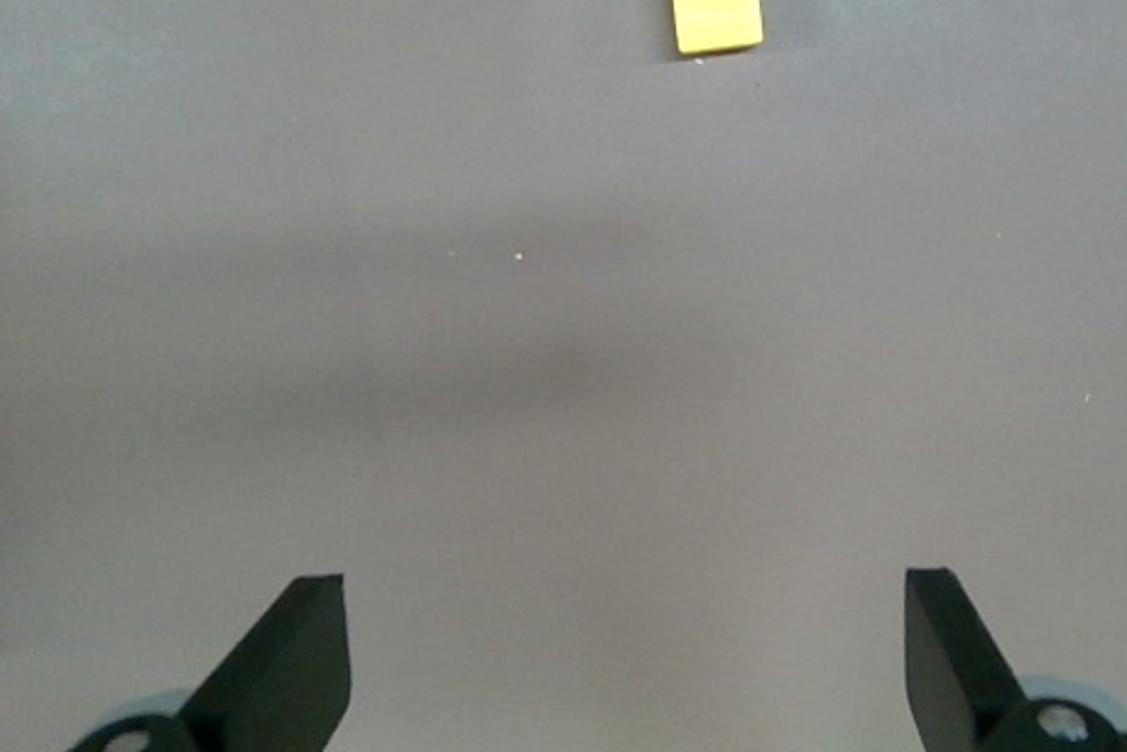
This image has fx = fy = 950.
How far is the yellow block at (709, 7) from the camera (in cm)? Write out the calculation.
Physical size ≈ 5.0 cm
Edges: (673, 11), (759, 2)
Size in pixels = √((759 − 673)² + (11 − 2)²) = 86 px
Distance from the camera = focal length × physical size ÷ size in pixels = 950 × 5.0 ÷ 86 = 55.2 cm
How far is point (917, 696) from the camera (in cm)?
14.1
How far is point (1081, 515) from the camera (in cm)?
64.8
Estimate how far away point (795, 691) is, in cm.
67.6
